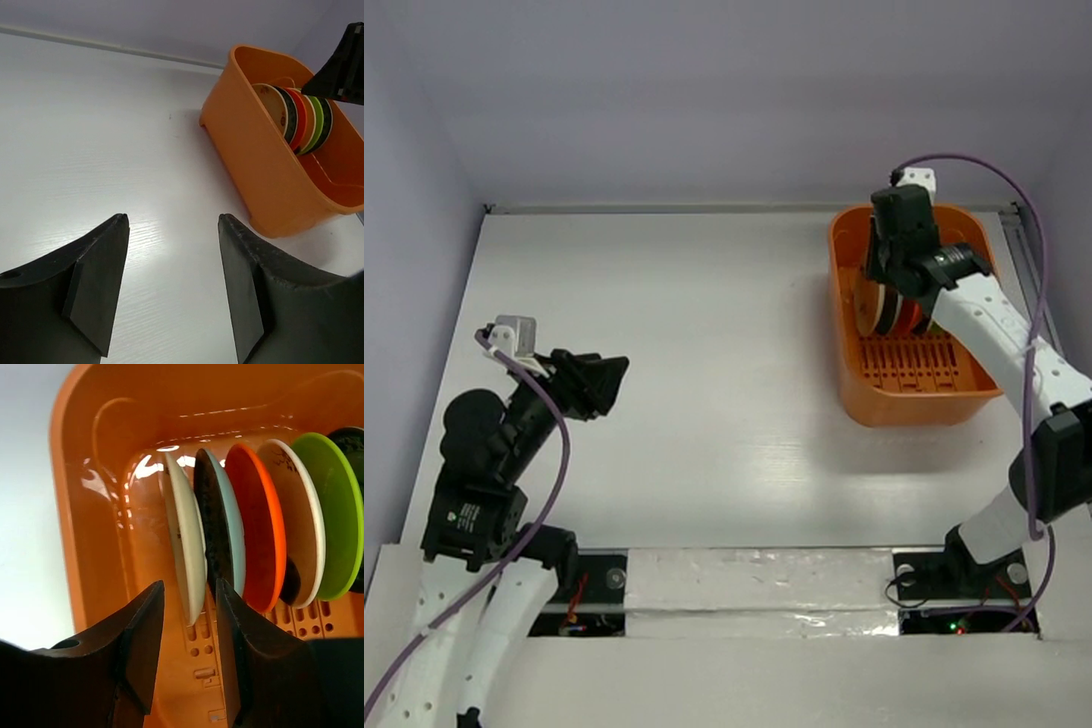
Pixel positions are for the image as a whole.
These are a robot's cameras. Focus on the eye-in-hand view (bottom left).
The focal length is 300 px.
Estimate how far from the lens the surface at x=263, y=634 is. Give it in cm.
8.0 cm
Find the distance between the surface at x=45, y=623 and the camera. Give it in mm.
354 mm
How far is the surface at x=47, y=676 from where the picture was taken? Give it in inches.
1.8 in
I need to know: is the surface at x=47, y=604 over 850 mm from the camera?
No
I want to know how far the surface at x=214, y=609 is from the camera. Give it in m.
0.335 m
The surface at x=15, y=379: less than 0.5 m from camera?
Yes
